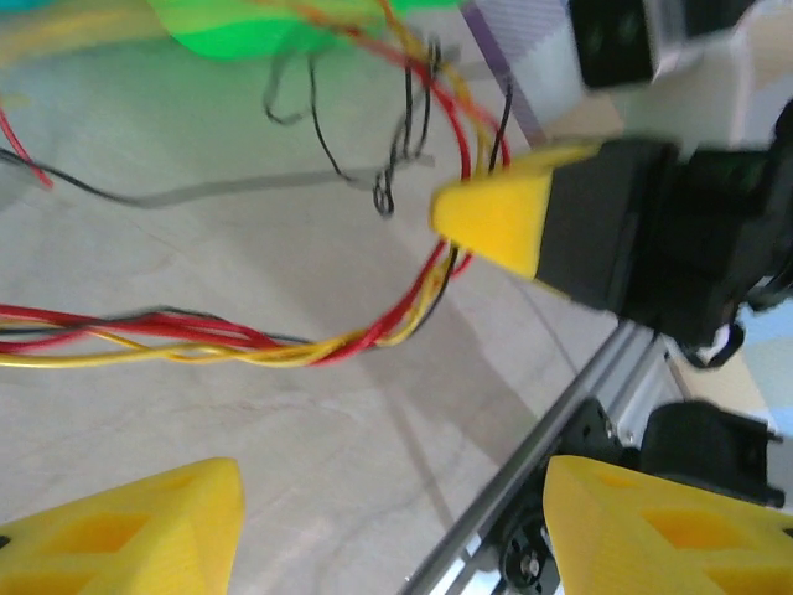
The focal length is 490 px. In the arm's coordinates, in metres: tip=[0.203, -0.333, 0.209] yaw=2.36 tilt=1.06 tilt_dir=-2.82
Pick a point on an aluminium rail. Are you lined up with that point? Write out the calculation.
Aluminium rail: pixel (544, 448)
Where the gripper would land if lowered vertically: (139, 509)
Error right in the picture: about 0.311 m
Error up in the picture: about 0.053 m
Picture right, in the arm's axes = (cos(yaw), sin(yaw)) = (cos(2.36), sin(2.36)) = (-0.710, 0.704)
Picture up, in the arm's axes = (-sin(yaw), cos(yaw)) = (-0.704, -0.710)
Move = error right * picture right + error up * picture up = 0.311 * (-0.710, 0.704) + 0.053 * (-0.704, -0.710) = (-0.258, 0.181) m
Goal = tip + move = (0.203, -0.333) + (-0.258, 0.181) = (-0.055, -0.152) m
Distance to move = sqrt((-0.258)^2 + 0.181^2) = 0.315 m
Lined up (within 0.02 m)? 0.315 >= 0.02, so no
